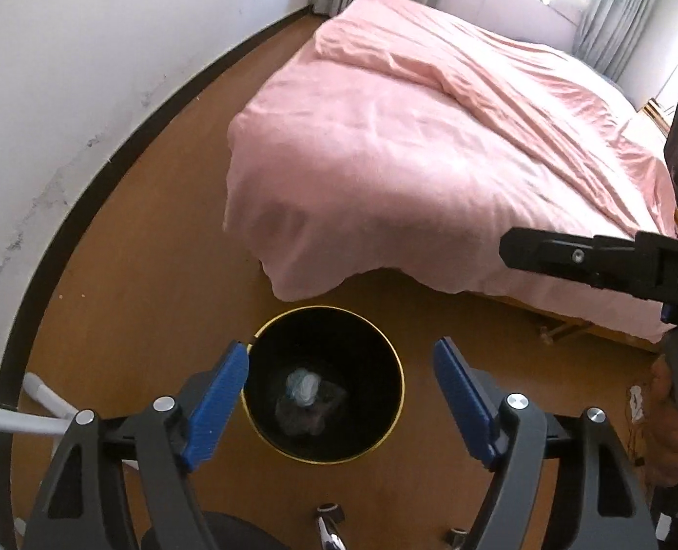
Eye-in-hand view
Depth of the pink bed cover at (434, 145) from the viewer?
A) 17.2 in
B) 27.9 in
A) 17.2 in
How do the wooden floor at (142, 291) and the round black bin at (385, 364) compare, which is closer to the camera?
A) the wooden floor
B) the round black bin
B) the round black bin
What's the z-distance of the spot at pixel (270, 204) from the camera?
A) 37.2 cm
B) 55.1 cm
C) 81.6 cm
A) 37.2 cm
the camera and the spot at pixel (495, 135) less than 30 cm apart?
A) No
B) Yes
A) No
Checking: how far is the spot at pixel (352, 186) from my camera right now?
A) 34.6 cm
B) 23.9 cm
A) 34.6 cm
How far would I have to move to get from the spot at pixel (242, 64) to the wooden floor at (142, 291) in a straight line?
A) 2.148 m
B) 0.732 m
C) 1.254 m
C) 1.254 m
